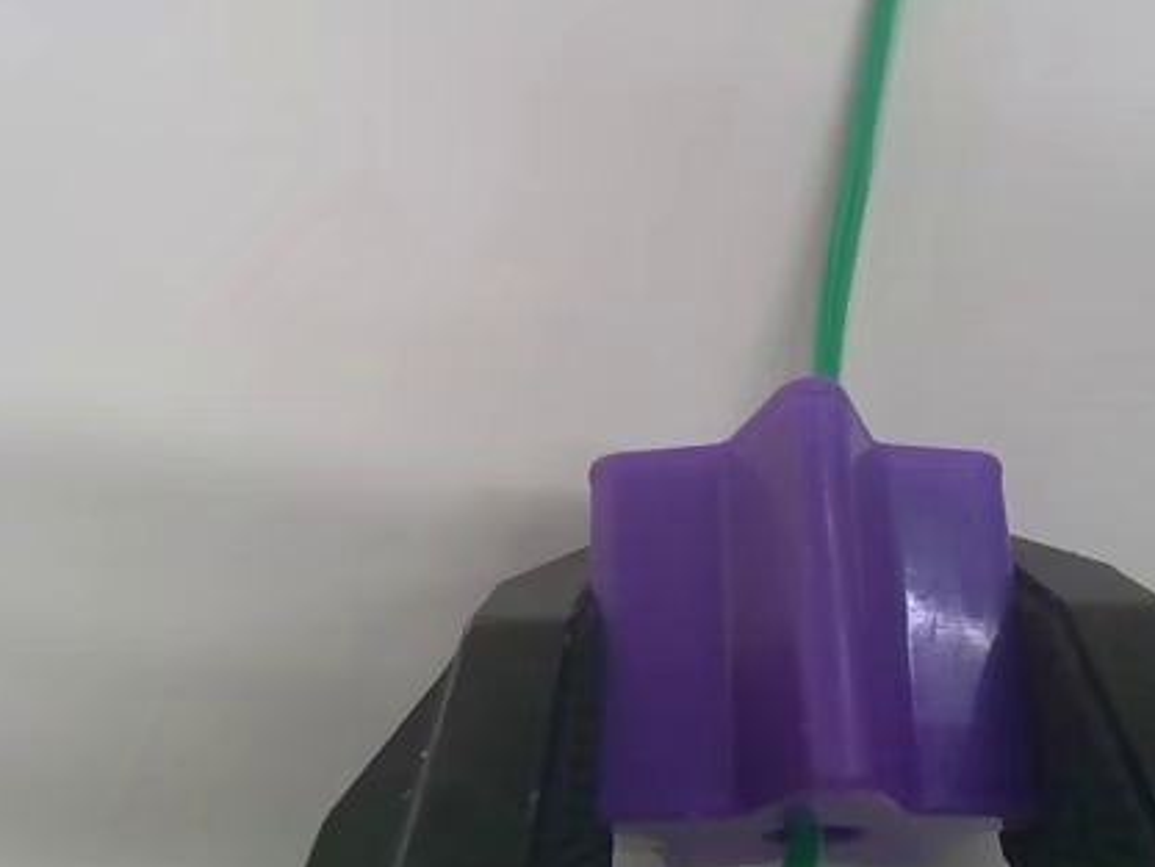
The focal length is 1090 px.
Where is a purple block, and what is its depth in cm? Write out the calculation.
Location: (801, 577)
Opposite edges: (604, 630), (1005, 614)
Span in the image = √((1005 - 604)² + (630 - 614)²) = 401 px
Actual span ≈ 3.0 cm
Depth = focal length · actual span / span in the image = 1090 · 3.0 / 401 = 8.2 cm
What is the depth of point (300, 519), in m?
0.105
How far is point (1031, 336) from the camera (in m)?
0.111
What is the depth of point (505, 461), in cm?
10.7
